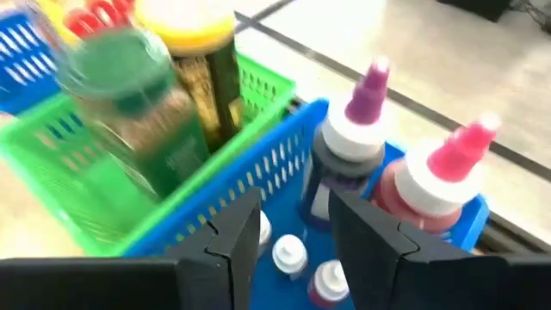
If some code reports x(the purple-capped bottle at (347, 156)) < x(the green-lidded jar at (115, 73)) for this photo, which way across the image, right or left, does its x-axis run?
A: right
B: left
B

Would a small pan to the right move the green-lidded jar closer to the edge of the picture?
A: no
B: yes
B

In a NumPy image array indexed as img[row, col] with row 0 at the top, is the row index of the white cap at (289, 255) larger than that of the purple-capped bottle at (347, 156)?
A: yes
B: no
A

